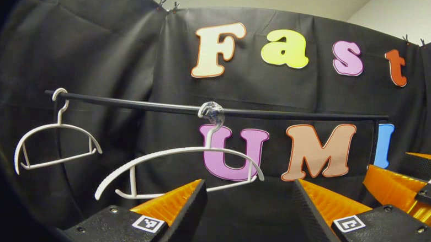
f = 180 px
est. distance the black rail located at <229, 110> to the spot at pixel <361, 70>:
29.9in
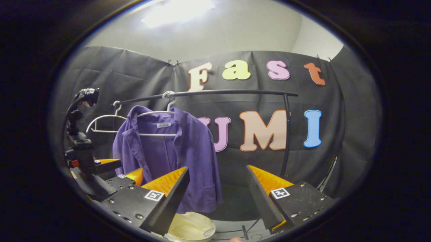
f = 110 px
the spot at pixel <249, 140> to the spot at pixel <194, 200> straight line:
22.1in
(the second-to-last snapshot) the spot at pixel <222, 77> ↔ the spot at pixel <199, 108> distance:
20.6in
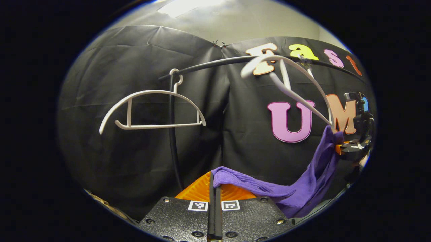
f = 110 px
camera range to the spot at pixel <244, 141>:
29.0in
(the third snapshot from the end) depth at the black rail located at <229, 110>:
11.8in
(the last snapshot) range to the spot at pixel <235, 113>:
30.7in
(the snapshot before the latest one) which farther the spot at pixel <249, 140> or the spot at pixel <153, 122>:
the spot at pixel <249, 140>
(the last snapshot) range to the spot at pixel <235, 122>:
30.7in
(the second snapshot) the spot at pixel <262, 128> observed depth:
26.7in
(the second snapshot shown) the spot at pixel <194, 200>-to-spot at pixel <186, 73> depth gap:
23.4in
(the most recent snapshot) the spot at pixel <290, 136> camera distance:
21.2in
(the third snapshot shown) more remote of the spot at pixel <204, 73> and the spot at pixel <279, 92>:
the spot at pixel <204, 73>
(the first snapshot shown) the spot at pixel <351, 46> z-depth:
23.7in
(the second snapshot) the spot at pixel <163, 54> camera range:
42.8in
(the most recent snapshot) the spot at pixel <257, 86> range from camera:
26.5in
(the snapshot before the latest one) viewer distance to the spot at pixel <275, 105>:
25.9in
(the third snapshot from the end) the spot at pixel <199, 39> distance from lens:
33.0in
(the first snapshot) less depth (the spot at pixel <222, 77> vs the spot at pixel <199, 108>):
the spot at pixel <199, 108>
